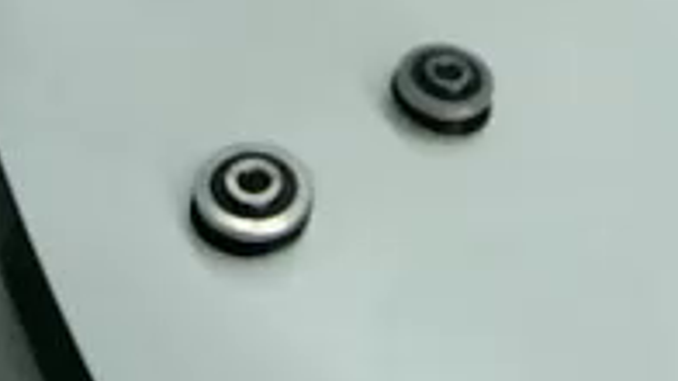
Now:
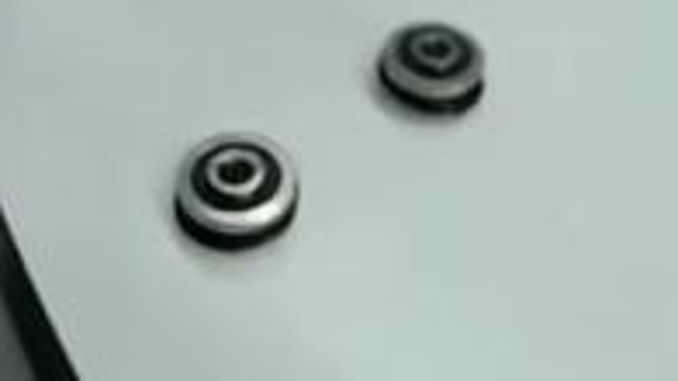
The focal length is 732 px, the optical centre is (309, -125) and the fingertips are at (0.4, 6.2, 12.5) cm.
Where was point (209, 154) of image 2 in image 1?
[227, 161]
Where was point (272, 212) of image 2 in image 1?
[286, 222]
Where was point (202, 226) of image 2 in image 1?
[217, 232]
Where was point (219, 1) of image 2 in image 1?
[236, 11]
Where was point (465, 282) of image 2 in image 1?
[470, 297]
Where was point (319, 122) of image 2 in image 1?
[333, 137]
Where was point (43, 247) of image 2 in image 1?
[57, 247]
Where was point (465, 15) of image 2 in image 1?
[476, 39]
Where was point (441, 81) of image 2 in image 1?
[452, 103]
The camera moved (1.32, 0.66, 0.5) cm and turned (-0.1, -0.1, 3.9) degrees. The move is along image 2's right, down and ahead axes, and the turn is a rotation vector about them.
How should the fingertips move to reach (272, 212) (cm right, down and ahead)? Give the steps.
In image 1: (286, 222)
Lens distortion: too large to triangulate
Estimated depth ≈ 22.2 cm
Right of the camera ≈ -1.2 cm
Down from the camera ≈ 11.0 cm
Offset = (right, down, depth) − fingertips = (-1.2, 11.0, 22.2) − (0.4, 6.2, 12.5) = (-1.6, 4.8, 9.7) cm
Would closing now pinch that exact spot? no
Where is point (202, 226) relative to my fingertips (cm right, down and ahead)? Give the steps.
In image 1: (217, 232)
Lens distortion: too large to triangulate
Estimated depth ≈ 21.9 cm
Right of the camera ≈ -3.5 cm
Down from the camera ≈ 11.5 cm
Offset = (right, down, depth) − fingertips = (-3.5, 11.5, 21.9) − (0.4, 6.2, 12.5) = (-3.9, 5.3, 9.4) cm
Would closing now pinch that exact spot? no
